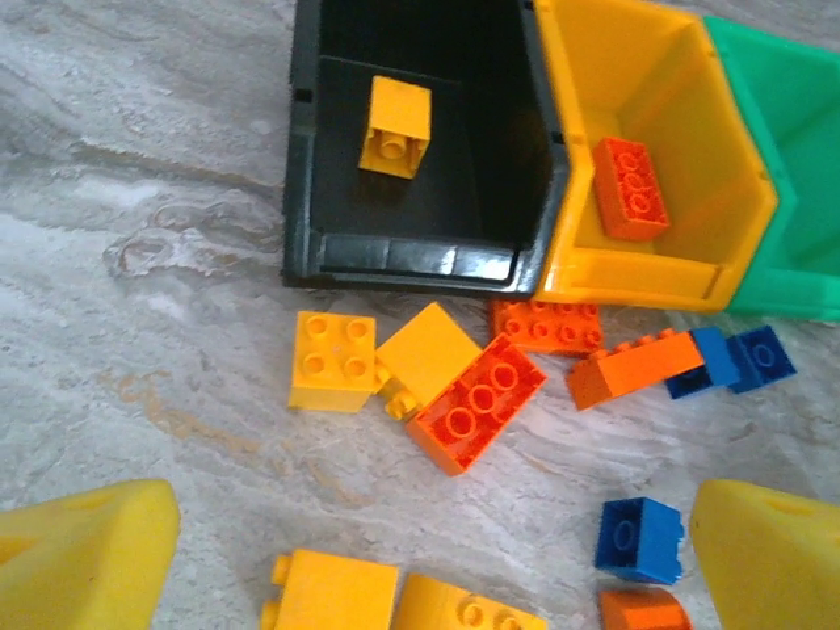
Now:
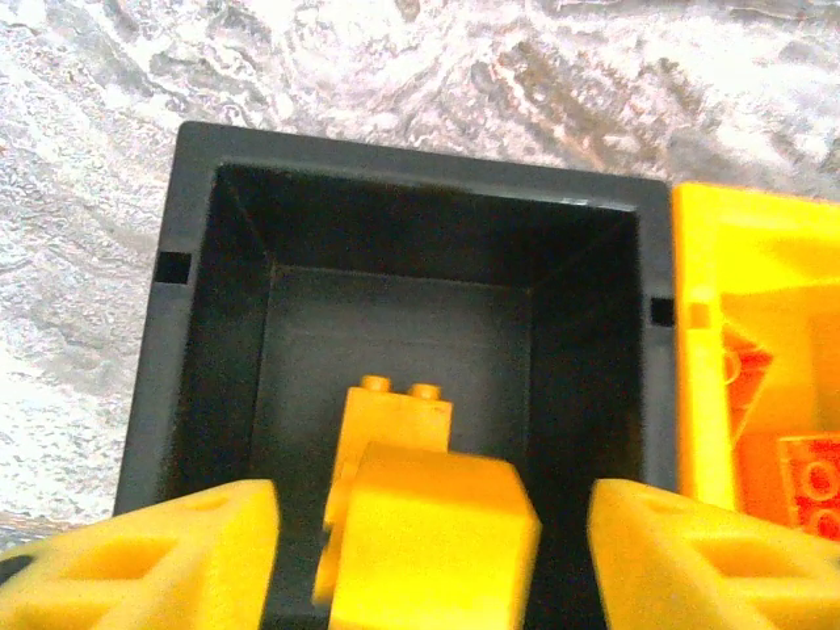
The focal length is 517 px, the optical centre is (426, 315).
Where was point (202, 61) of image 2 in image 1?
out of view
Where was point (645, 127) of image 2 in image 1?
hidden
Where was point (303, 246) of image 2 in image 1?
[339, 21]
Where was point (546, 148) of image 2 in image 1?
hidden
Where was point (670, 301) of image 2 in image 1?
[531, 2]
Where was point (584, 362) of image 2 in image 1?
[497, 62]
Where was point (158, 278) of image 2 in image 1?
out of view
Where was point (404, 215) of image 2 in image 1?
out of view
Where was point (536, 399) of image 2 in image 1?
[472, 124]
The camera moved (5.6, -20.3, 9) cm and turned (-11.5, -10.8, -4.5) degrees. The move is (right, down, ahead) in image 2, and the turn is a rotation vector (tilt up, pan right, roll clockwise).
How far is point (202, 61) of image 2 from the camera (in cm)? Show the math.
Match in image 1: out of view, so can't triangulate
Depth by eye: about 20.2 cm
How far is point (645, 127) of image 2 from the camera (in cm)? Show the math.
Match in image 1: hidden, so can't triangulate
Depth by eye: about 22.4 cm
